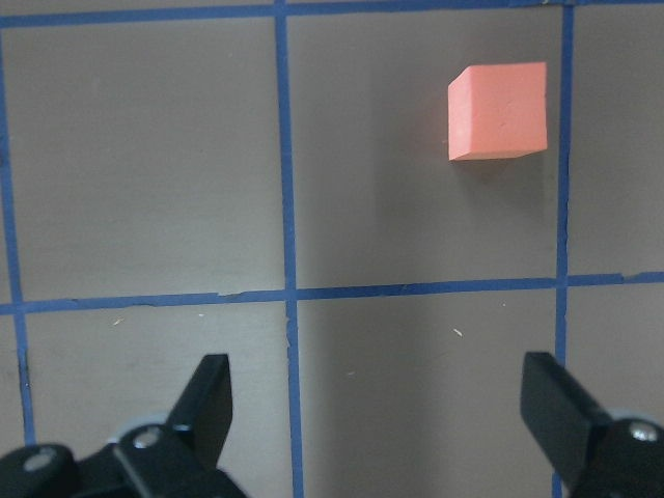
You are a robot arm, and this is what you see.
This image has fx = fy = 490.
what's the gap in depth from pixel [612, 478] to pixel [286, 58]
Give it in mm.
Pixel [286, 58] is 328 mm farther back.

Now find how far pixel [364, 126] is from pixel [612, 478]. Give it in mm.
About 365 mm.

What's the distance to pixel [364, 126] from the camera position? Give it in mm.
It's 416 mm away.

How far does pixel [590, 324] lie from the point of view of this shot? Give it in mm.
437 mm from the camera.

how far away is pixel [590, 324] from pixel [286, 58]
Give it in mm.
Close to 356 mm.

